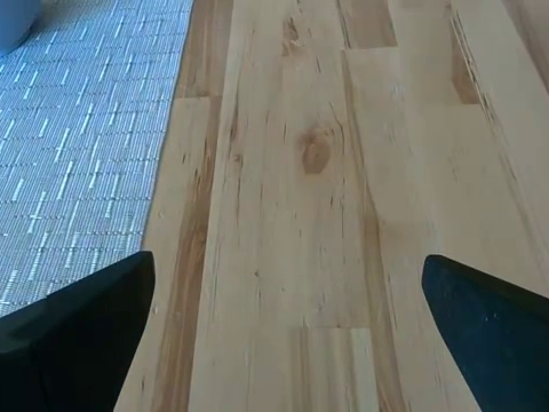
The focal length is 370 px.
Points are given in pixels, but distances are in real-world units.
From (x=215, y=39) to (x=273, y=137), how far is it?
12.6cm

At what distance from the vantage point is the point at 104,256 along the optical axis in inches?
8.70

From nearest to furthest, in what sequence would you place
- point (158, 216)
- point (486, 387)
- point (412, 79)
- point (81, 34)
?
point (486, 387)
point (158, 216)
point (412, 79)
point (81, 34)

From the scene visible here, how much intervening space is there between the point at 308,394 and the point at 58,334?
0.470 feet

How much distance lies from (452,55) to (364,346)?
0.751 feet

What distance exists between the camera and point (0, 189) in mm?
254

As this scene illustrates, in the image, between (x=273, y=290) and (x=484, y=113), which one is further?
(x=484, y=113)

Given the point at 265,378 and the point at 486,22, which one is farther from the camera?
the point at 486,22

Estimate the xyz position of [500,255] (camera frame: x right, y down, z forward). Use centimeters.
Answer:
(12.3, 2.7, 20.5)

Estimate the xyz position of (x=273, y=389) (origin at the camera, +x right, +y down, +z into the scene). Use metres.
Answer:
(0.000, 0.089, 0.179)

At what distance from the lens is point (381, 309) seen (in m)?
0.20

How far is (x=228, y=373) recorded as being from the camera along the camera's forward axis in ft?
0.60

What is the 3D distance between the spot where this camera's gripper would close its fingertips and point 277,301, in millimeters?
96

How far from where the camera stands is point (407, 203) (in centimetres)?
22.5

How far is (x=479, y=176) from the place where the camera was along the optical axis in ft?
0.76

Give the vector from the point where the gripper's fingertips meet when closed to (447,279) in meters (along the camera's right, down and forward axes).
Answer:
(0.038, -0.001, -0.013)

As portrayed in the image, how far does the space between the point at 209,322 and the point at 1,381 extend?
151 mm

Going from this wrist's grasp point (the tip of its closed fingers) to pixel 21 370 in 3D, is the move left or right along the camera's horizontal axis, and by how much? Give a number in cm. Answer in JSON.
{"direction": "left", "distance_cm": 4.5}

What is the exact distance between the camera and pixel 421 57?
0.29 metres

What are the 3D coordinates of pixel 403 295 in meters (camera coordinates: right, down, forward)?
(0.068, 0.048, 0.197)

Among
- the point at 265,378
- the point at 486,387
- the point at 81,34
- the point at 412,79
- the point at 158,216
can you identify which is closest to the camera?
the point at 486,387

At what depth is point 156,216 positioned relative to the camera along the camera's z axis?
233 mm

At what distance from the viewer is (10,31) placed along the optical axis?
312 millimetres

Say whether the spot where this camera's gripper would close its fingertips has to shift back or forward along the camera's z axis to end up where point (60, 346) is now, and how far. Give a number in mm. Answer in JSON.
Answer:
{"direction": "back", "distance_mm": 47}

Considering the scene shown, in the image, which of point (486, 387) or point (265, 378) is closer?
point (486, 387)

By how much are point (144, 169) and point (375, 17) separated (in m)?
0.23

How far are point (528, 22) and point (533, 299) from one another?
0.31m
